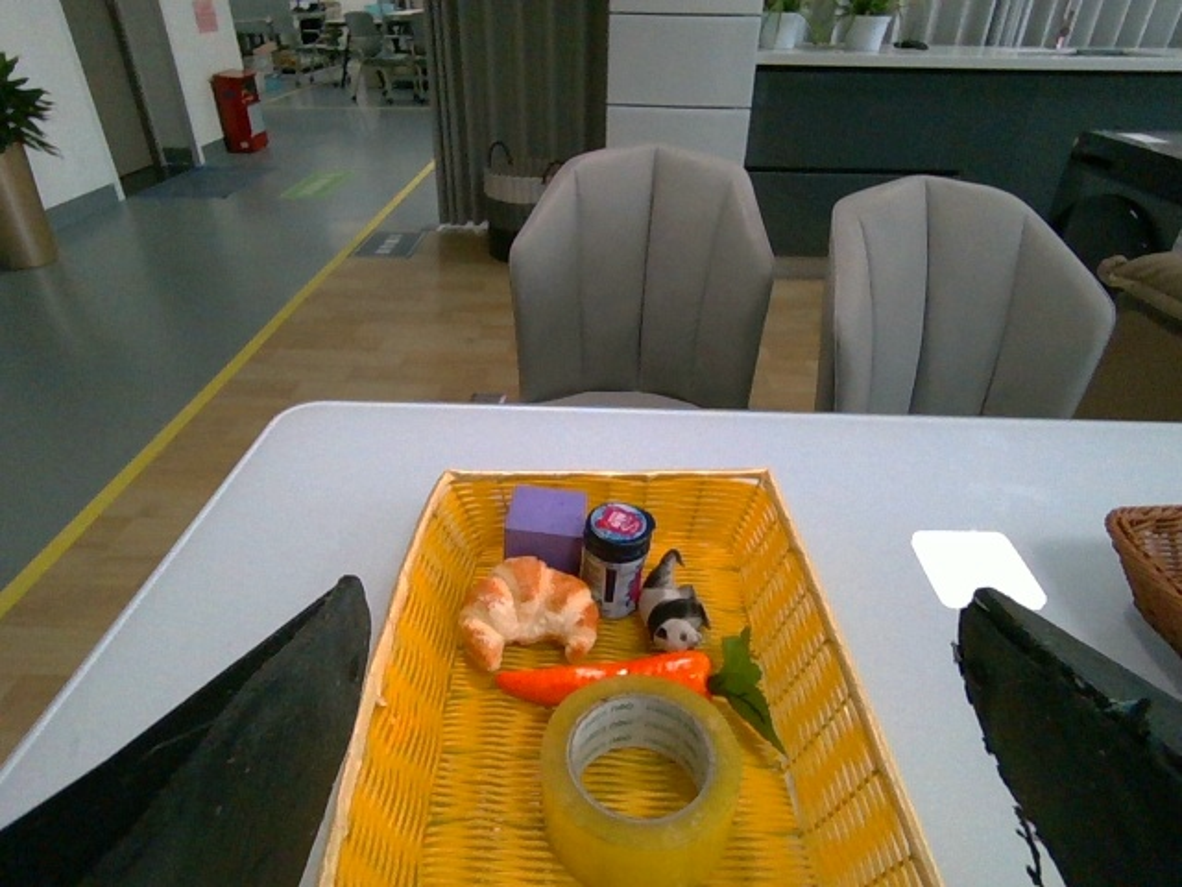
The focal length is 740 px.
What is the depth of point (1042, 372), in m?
1.141
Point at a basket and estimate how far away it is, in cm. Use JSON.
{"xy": [436, 793], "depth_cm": 42.4}
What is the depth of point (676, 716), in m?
0.428
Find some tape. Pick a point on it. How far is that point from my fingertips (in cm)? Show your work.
Where the fingertips would meet: pixel (654, 608), depth ≈ 10.2 cm
Tape: pixel (604, 849), depth ≈ 36.2 cm
Forward = object depth - fingertip depth = 36.2 - 10.2 = 26.0 cm
Right of the fingertips ≈ -0.2 cm
Down from the fingertips ≈ 17.4 cm
Straight-line distance = √(forward² + right² + down²) = √(26.0² + (-0.2)² + 17.4²) = 31.3 cm
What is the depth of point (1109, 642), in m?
0.548
